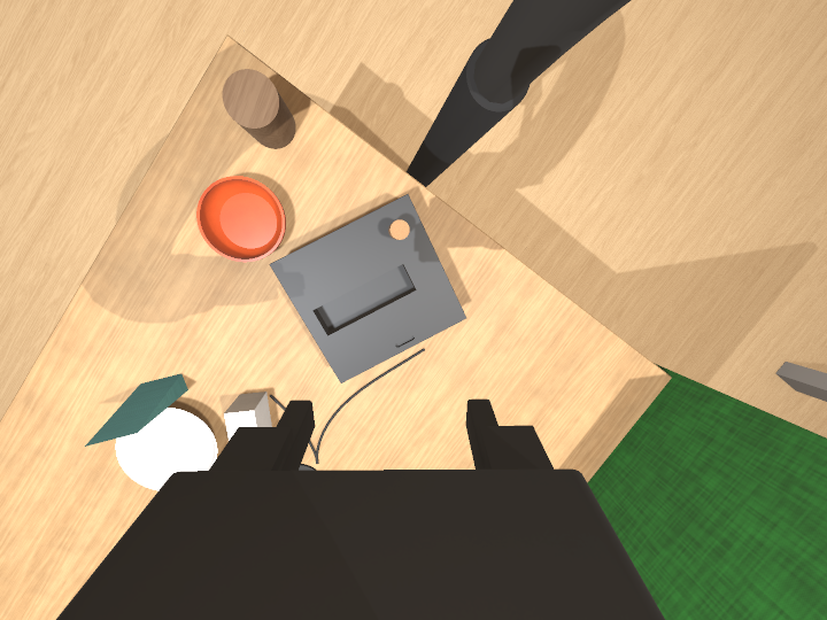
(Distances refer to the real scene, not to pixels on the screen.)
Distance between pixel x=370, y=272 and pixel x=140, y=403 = 34.5 cm
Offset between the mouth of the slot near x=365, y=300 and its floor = 2.7 cm
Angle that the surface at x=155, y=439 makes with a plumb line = 88 deg
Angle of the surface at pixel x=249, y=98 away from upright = 90 deg
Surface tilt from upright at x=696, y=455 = 0 deg
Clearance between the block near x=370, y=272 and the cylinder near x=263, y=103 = 12.9 cm
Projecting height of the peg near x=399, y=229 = 3.5 cm
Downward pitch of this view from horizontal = 76 deg
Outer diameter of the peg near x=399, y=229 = 2.3 cm
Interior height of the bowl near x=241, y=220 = 2.8 cm
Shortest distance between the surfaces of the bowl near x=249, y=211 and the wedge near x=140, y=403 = 19.2 cm
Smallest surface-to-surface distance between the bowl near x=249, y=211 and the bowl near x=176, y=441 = 22.6 cm
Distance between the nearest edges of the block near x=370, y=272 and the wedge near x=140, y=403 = 20.8 cm
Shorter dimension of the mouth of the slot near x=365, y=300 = 3.9 cm
